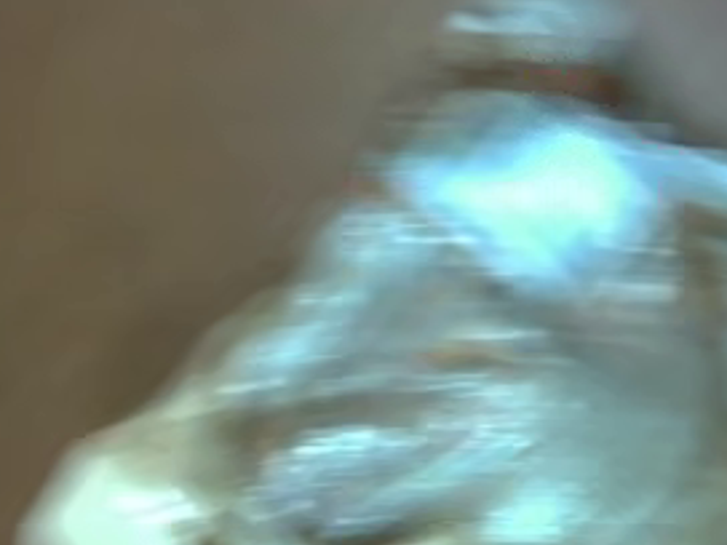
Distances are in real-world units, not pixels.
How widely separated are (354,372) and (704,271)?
97 millimetres

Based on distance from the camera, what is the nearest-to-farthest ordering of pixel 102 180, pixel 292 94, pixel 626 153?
pixel 626 153, pixel 292 94, pixel 102 180

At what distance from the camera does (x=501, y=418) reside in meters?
0.234

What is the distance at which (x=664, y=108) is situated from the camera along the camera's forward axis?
0.222m

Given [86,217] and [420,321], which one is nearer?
[420,321]

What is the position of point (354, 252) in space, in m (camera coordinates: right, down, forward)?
(-0.003, -0.006, 0.254)

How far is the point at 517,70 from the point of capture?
237mm

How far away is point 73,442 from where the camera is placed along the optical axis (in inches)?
12.64

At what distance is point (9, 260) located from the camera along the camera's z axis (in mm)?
322

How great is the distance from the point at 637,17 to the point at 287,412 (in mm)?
145

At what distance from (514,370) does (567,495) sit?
3.7cm

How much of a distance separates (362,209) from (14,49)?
14.7 centimetres

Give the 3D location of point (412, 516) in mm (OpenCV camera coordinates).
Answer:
(14, 70, 246)

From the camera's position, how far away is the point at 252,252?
0.913 feet

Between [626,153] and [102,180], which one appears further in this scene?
[102,180]

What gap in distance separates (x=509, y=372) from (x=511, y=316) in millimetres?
15

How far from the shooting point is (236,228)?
0.279 meters

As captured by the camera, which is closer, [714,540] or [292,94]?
[714,540]

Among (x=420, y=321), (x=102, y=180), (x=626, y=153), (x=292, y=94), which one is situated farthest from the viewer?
(x=102, y=180)

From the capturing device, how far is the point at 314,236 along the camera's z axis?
0.268 meters

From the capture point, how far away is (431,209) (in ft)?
0.783

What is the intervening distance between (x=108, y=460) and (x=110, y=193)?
0.306 feet

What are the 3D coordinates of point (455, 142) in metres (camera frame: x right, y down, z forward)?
(0.025, -0.035, 0.237)
